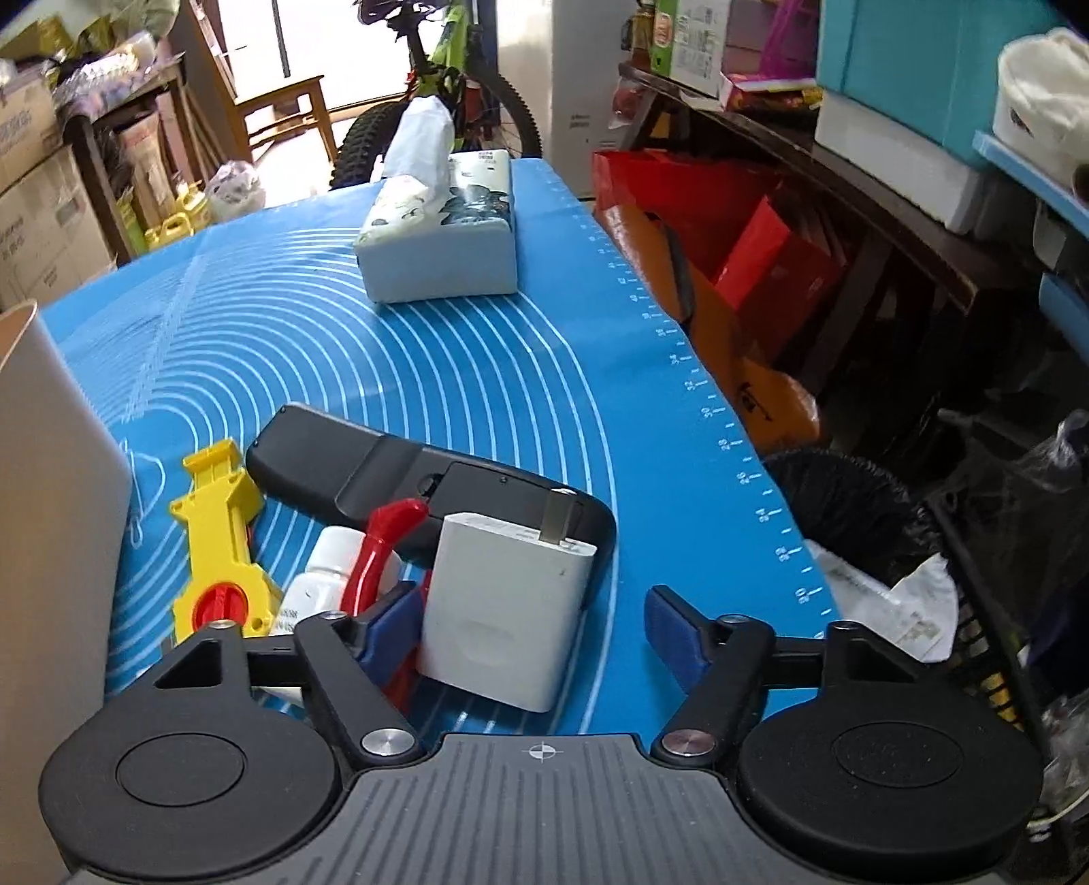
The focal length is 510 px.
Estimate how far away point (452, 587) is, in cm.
14.6
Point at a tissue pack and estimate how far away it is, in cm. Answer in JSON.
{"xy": [429, 241], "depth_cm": 25.4}
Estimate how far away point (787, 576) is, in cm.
18.4
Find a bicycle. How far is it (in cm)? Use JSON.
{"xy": [485, 105], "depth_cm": 113.6}
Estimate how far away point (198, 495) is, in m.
0.182
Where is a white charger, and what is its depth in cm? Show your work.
Pixel: (508, 588)
Opposite edges: (433, 570), (580, 608)
Apparent span = sqrt((580 - 433)**2 + (608 - 570)**2) = 152 px
Actual span ~ 4.4 cm
Distance from the camera = focal length * actual span / apparent span = 510 * 4.4 / 152 = 14.8 cm
